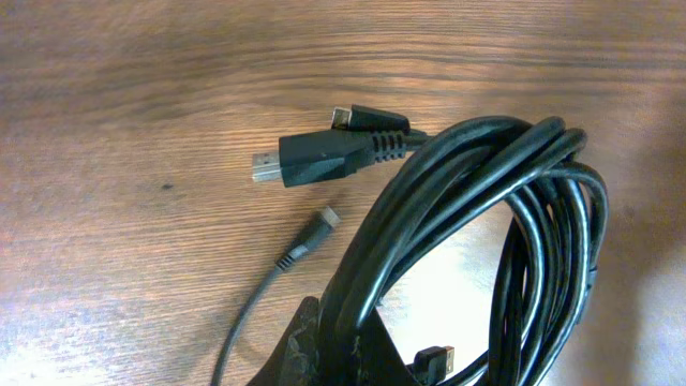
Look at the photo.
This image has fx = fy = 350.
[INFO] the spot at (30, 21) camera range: 18 centimeters
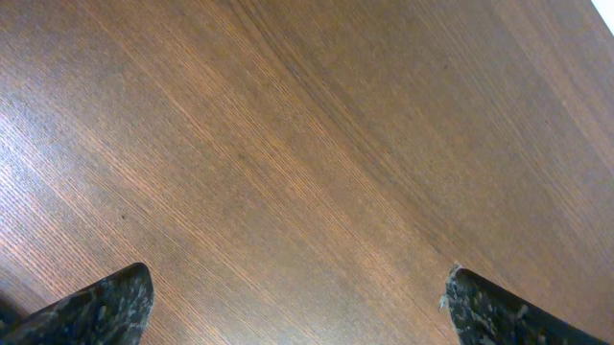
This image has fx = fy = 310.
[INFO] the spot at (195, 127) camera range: 30 centimeters
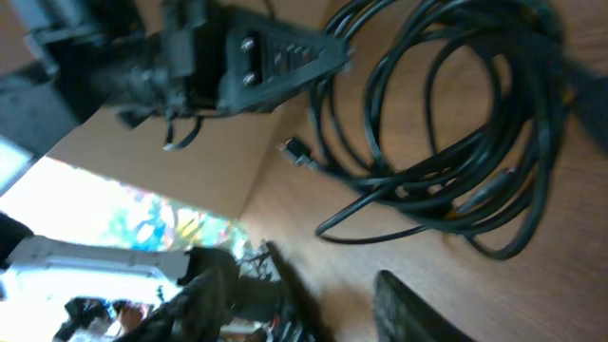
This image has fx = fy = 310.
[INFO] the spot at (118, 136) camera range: 82 centimeters
